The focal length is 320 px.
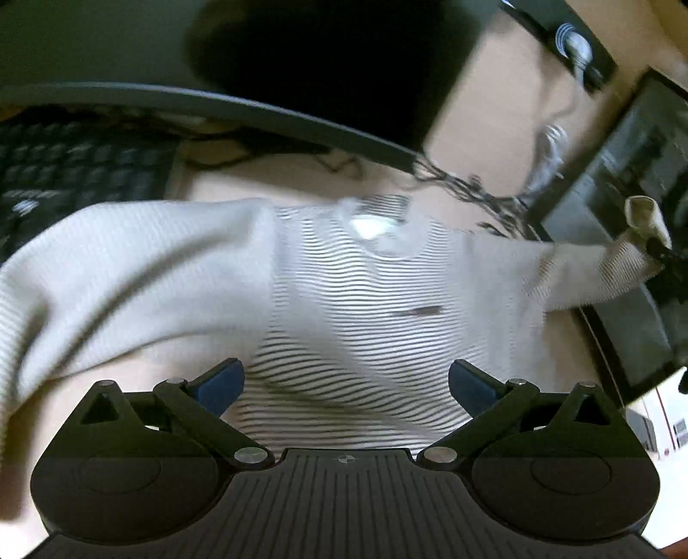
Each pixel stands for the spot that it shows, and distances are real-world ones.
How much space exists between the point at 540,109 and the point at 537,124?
1.22 inches

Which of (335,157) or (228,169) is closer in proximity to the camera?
(228,169)

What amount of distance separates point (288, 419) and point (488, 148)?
1.660 feet

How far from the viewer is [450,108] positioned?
16.33 inches

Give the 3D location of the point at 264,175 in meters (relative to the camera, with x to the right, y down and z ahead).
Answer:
(-0.089, -0.114, 0.319)

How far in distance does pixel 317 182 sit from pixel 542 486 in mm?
347

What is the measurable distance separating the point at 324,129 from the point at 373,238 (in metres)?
0.128

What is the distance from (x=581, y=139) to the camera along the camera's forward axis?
45.3 centimetres

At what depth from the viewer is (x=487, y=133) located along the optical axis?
45.3cm

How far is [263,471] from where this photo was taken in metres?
0.055

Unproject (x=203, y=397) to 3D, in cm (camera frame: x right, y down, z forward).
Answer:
(-4.9, 3.8, 9.6)

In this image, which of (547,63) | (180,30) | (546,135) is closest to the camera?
(180,30)

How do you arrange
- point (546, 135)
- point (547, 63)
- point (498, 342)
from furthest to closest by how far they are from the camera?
point (546, 135), point (547, 63), point (498, 342)

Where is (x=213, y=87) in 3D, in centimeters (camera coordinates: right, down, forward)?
(-9.3, -13.5, 17.8)

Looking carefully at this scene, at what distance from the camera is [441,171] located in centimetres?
47.8

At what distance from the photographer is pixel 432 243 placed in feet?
1.160

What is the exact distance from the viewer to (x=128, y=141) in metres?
0.193

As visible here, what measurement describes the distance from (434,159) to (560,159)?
0.252 m

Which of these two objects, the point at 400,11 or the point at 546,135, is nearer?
the point at 400,11

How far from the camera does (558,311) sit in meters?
0.414

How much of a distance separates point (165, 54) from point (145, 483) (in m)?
0.232

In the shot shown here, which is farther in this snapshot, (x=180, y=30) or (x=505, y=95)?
(x=505, y=95)

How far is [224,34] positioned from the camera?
15.1 centimetres
